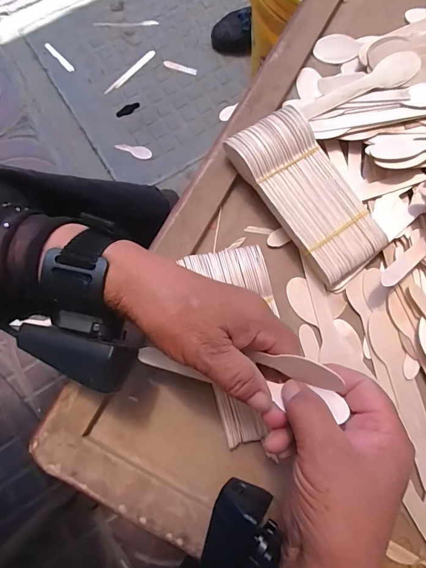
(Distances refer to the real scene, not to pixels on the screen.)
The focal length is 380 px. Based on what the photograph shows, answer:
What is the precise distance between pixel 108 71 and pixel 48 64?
146 mm

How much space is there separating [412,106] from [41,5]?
99.4 centimetres

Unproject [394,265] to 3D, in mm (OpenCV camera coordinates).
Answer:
(153, -15, 308)

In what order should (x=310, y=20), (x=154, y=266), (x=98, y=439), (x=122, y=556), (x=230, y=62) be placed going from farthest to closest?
(x=230, y=62) → (x=122, y=556) → (x=310, y=20) → (x=98, y=439) → (x=154, y=266)

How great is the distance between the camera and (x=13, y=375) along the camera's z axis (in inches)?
29.96

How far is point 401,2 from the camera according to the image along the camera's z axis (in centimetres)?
40.0

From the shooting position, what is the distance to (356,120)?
352mm

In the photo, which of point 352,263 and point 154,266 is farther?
point 352,263

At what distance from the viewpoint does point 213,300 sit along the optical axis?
0.215 metres

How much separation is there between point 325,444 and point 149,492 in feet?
0.557

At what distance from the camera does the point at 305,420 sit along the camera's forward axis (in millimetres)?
209

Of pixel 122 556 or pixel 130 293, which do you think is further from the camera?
pixel 122 556

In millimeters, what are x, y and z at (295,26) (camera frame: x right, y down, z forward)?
(85, -266, 375)

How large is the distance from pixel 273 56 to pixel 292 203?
0.541 feet

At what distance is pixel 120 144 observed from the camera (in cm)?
84.2

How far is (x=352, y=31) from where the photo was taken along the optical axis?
39.0 centimetres

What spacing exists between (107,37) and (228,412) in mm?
964

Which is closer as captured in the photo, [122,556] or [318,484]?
[318,484]

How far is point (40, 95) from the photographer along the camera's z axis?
0.865m

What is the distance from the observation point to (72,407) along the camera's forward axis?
0.312 metres

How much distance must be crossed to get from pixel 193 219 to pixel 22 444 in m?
0.620

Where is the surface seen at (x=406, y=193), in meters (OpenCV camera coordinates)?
(0.184, -0.086, 0.344)

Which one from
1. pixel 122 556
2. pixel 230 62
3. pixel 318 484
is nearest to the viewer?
pixel 318 484
